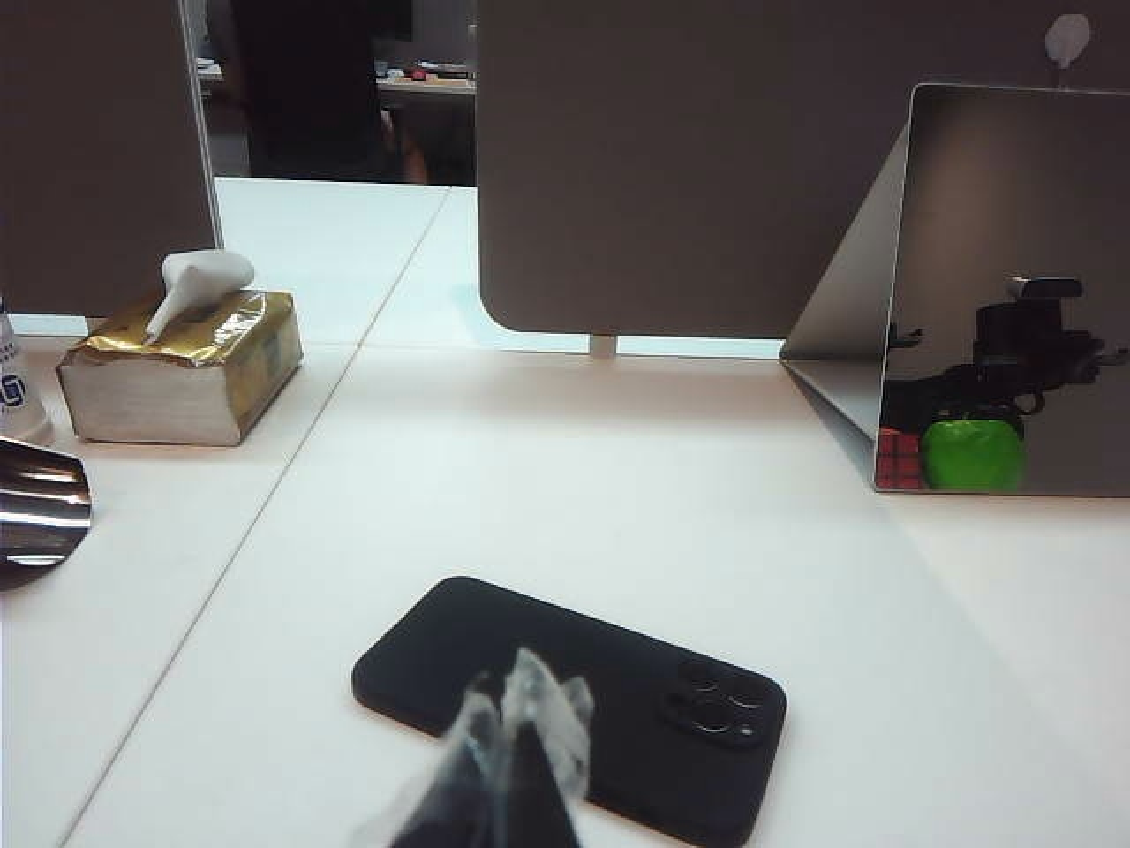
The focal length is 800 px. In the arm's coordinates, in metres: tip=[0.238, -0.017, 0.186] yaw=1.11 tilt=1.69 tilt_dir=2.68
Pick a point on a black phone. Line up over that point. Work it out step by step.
Black phone: pixel (689, 723)
Spot straight below the gripper: below the image
Error right in the image ≈ 0.051 m
Error up in the image ≈ 0.164 m
Image right, in the arm's axes = (cos(yaw), sin(yaw)) = (cos(1.11), sin(1.11)) = (0.445, 0.896)
Image up, in the arm's axes = (-sin(yaw), cos(yaw)) = (-0.896, 0.445)
Move = error right × image right + error up × image up = 0.051 × (0.445, 0.896) + 0.164 × (-0.896, 0.445) = (-0.124, 0.119) m
Goal = tip + move = (0.238, -0.017) + (-0.124, 0.119) = (0.114, 0.102) m
Distance to move = √((-0.124)² + 0.119²) = 0.172 m
Lined up already (within 0.02 m)? 0.172 ≥ 0.02, so no
